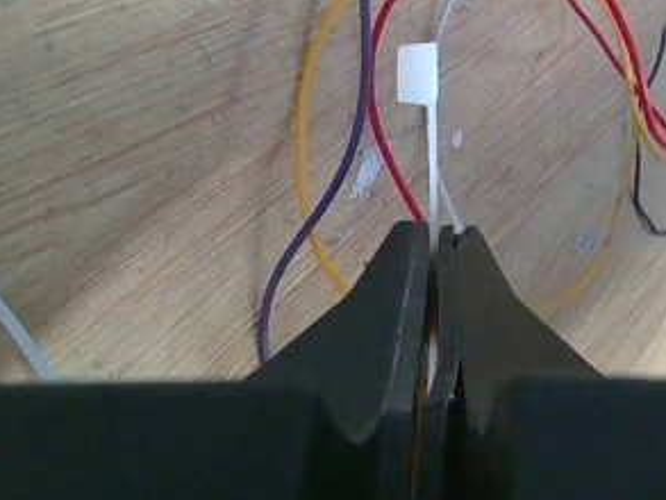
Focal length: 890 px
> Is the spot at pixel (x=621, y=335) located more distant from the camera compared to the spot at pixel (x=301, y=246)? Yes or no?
Yes.
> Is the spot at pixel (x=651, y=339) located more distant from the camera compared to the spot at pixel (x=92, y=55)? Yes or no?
Yes.
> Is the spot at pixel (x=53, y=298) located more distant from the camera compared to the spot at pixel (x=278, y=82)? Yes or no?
No.
